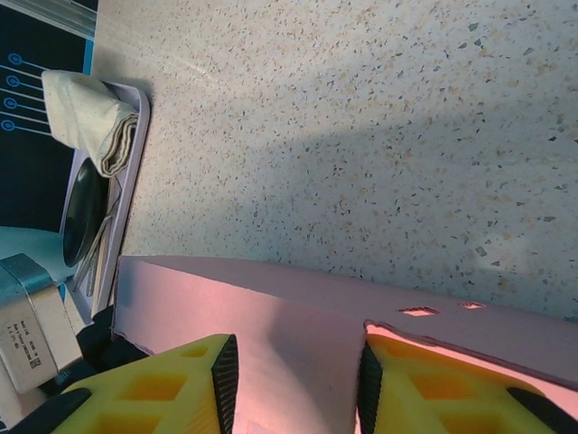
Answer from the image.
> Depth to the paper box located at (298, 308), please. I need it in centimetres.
9.3 centimeters.
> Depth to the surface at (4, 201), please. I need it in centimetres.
57.4 centimeters.
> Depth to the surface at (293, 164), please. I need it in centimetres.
23.9 centimeters.
